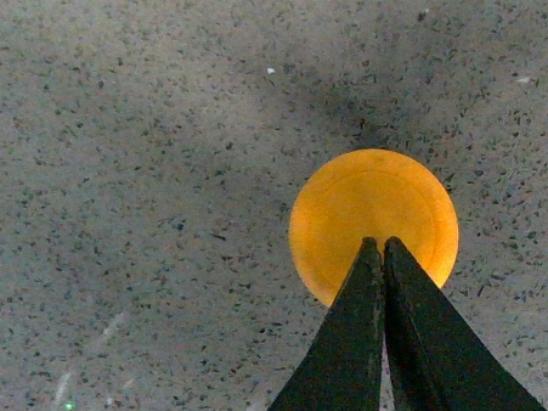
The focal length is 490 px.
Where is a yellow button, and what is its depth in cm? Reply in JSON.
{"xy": [379, 193], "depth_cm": 10.4}
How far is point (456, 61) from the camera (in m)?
0.180
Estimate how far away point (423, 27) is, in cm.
18.3
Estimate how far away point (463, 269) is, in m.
0.168
